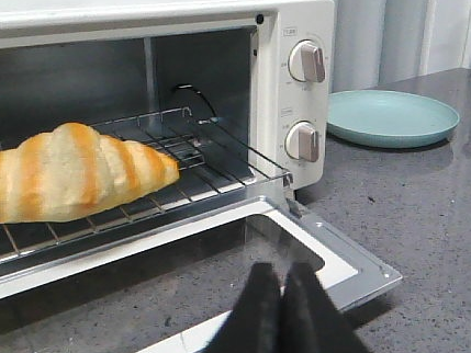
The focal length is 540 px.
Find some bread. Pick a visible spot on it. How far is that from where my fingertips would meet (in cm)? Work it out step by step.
Where the fingertips would meet: at (279, 301), depth ≈ 11.6 cm
Bread: at (73, 172), depth ≈ 33.1 cm
Ahead = object depth - fingertip depth = 33.1 - 11.6 = 21.5 cm
Right of the fingertips ≈ -12.7 cm
Down from the fingertips ≈ -1.8 cm
Straight-line distance = sqrt(ahead^2 + right^2 + down^2) = sqrt(21.5^2 + (-12.7)^2 + (-1.8)^2) = 25.0 cm
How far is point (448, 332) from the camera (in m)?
0.37
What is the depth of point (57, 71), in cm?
52.1
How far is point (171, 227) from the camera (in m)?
0.42
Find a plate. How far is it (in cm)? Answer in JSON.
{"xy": [370, 117], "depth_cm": 73.8}
